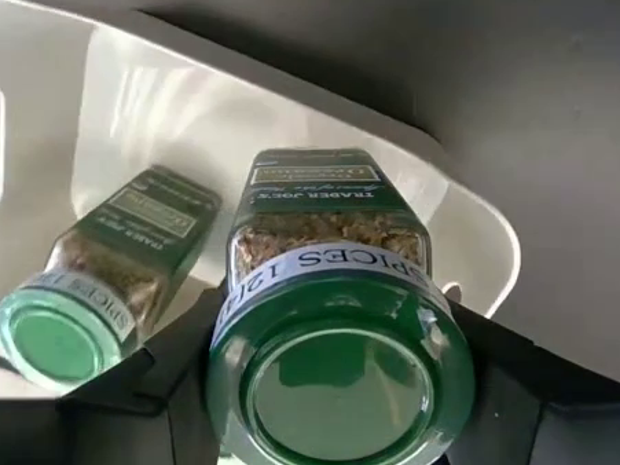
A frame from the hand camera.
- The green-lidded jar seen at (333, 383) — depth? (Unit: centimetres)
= 7.2
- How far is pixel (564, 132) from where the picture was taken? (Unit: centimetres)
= 19.1
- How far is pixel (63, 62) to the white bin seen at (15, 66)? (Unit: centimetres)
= 2.8
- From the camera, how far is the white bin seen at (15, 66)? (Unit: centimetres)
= 15.9
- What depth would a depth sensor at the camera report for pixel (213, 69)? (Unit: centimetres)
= 14.7
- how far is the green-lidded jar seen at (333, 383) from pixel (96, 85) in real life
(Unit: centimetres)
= 19.4
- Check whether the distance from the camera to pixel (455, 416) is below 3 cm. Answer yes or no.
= No
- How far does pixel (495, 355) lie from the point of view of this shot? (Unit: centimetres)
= 7.2
